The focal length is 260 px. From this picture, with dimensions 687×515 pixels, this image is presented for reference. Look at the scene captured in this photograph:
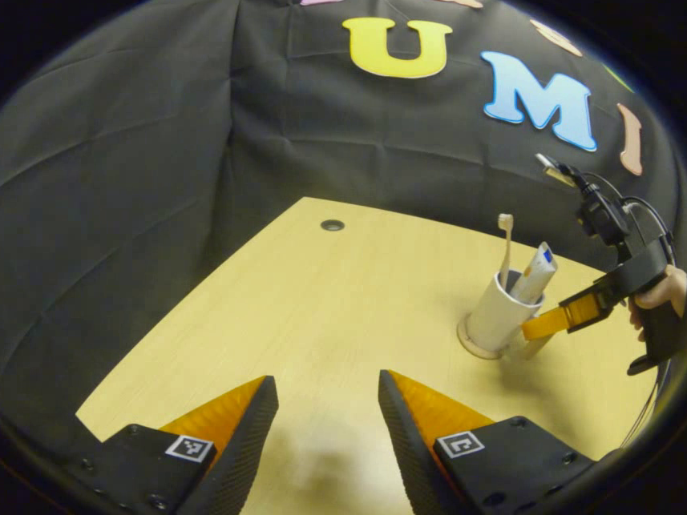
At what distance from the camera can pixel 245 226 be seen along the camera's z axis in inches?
42.16

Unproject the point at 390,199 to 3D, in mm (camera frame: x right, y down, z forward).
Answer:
(156, -218, 813)

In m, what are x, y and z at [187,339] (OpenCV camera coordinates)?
(-0.245, 0.145, 0.330)

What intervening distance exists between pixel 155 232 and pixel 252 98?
0.656m

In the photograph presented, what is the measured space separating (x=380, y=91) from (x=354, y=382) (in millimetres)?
837

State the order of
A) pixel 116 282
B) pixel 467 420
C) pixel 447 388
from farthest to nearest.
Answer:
pixel 116 282 > pixel 447 388 > pixel 467 420

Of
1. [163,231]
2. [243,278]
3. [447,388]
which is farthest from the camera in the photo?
[163,231]

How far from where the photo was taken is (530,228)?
68.7 centimetres

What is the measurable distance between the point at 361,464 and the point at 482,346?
272mm

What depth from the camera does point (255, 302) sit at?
1.373ft

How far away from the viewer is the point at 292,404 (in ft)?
0.876

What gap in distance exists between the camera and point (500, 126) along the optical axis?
1.854ft

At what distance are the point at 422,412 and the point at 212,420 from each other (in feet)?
0.310

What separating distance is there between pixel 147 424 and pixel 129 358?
0.458 ft

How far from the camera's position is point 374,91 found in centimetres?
63.0

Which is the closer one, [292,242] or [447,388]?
[447,388]

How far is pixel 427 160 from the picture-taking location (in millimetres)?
708

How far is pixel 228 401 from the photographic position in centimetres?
9.9

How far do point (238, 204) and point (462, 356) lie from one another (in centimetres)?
103.1

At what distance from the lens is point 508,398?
0.894 feet

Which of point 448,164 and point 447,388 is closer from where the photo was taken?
point 447,388

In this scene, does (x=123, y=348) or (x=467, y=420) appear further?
(x=123, y=348)

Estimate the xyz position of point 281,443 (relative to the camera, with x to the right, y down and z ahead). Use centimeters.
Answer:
(-6.7, 24.4, 21.7)
